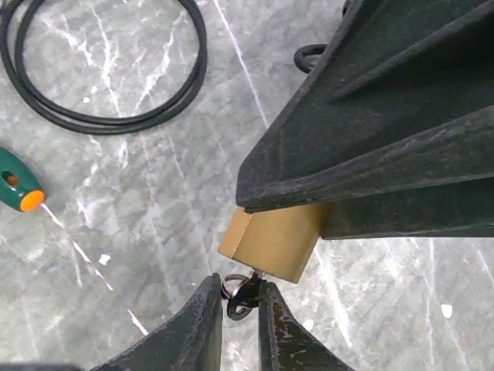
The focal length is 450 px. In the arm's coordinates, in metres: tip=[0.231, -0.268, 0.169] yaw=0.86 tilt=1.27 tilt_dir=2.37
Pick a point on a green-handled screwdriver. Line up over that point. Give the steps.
Green-handled screwdriver: at (0, 171)
Spot straight below the gripper: (244, 287)
Gap right in the picture ≈ -0.133 m
Gap up in the picture ≈ 0.095 m
Picture right, in the arm's axes = (cos(yaw), sin(yaw)) = (cos(0.86), sin(0.86)) = (0.652, 0.758)
Picture up, in the arm's axes = (-sin(yaw), cos(yaw)) = (-0.758, 0.652)
Move = gap right * picture right + gap up * picture up = -0.133 * (0.652, 0.758) + 0.095 * (-0.758, 0.652) = (-0.159, -0.039) m
Target = tip + move = (0.231, -0.268) + (-0.159, -0.039) = (0.072, -0.307) m
Distance to move = sqrt((-0.159)^2 + (-0.039)^2) = 0.164 m
Lined up before the move (within 0.02 m)? 0.164 >= 0.02, so no
